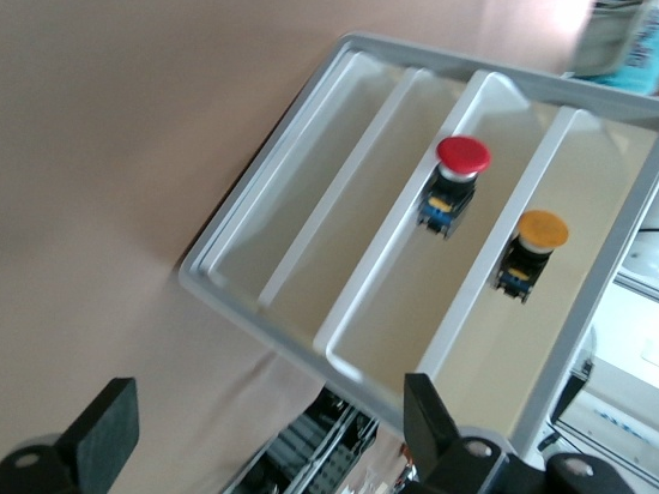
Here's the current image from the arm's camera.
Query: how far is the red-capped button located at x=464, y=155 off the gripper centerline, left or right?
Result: 125 millimeters right or so.
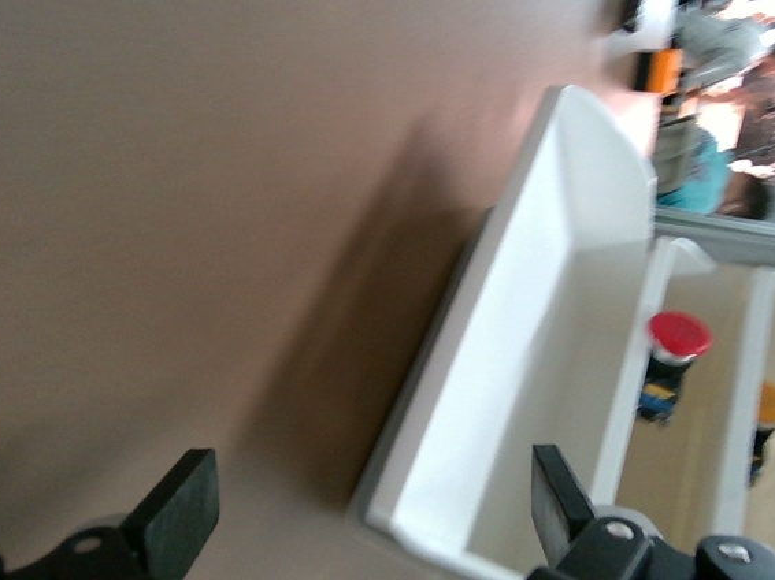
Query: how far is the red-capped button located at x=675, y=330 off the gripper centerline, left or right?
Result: 182 millimeters right or so.
